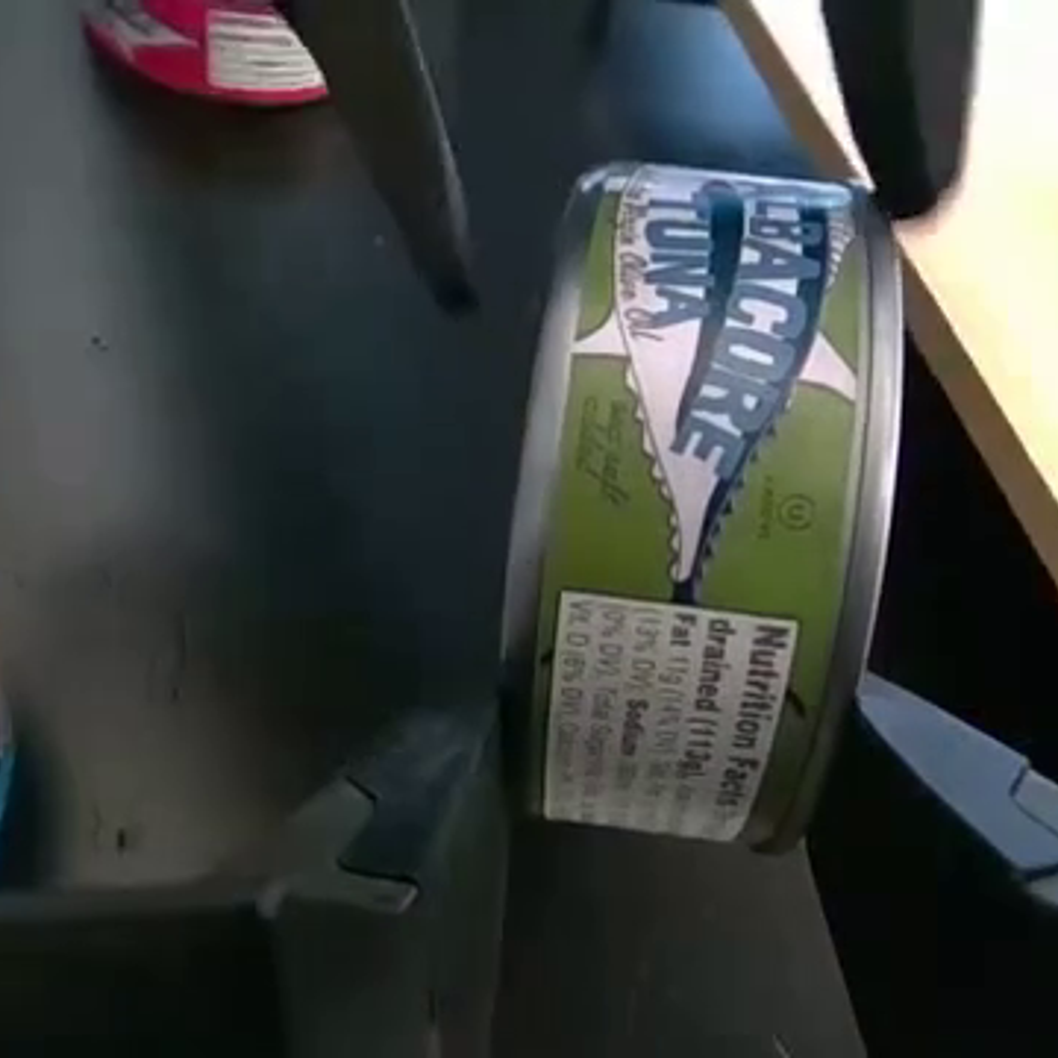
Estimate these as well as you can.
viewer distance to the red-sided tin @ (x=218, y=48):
249 millimeters
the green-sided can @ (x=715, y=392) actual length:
70 millimeters
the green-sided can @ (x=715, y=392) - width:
34 millimeters
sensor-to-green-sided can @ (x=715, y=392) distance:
88 millimeters
